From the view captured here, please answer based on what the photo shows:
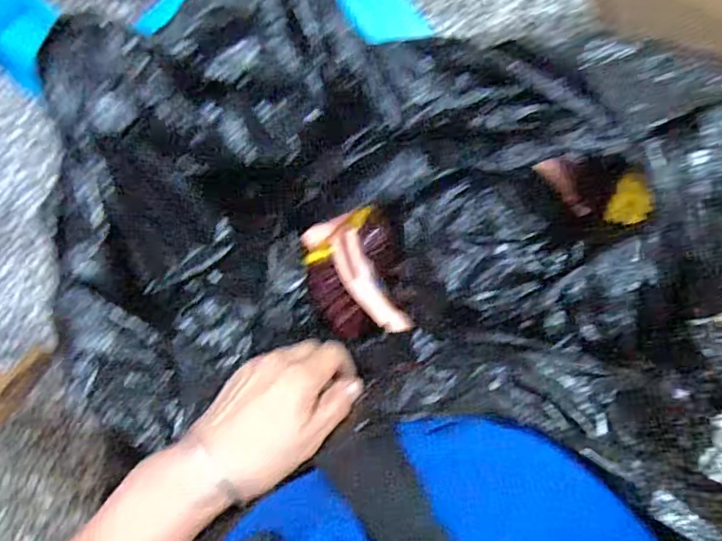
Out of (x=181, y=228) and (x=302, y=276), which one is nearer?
(x=181, y=228)

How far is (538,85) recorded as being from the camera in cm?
35.8

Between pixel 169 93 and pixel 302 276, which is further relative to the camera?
pixel 302 276

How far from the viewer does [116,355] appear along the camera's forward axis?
345mm

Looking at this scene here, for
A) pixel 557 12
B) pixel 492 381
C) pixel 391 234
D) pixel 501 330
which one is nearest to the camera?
pixel 492 381

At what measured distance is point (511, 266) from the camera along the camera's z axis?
1.298 feet

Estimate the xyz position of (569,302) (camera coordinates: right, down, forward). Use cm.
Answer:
(13.8, 2.1, 36.1)

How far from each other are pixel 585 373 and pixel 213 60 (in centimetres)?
32.4

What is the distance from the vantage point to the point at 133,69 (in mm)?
335

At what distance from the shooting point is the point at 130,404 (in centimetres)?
34.2

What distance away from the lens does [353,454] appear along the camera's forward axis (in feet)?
1.007

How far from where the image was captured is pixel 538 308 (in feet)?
1.194

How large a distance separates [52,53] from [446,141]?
267mm

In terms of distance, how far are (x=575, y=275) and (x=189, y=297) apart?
0.900 ft

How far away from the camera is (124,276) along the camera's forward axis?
1.206ft

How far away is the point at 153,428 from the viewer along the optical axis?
13.67 inches

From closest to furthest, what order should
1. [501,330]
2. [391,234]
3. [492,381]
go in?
[492,381] < [501,330] < [391,234]

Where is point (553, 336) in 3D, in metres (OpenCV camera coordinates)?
(0.129, 0.044, 0.366)

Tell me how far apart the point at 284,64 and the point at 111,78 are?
0.118m

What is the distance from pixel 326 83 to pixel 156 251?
18.1 cm

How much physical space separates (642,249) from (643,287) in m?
0.024

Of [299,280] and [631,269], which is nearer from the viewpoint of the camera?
[631,269]

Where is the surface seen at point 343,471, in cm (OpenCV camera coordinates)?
(-0.9, 10.8, 29.3)
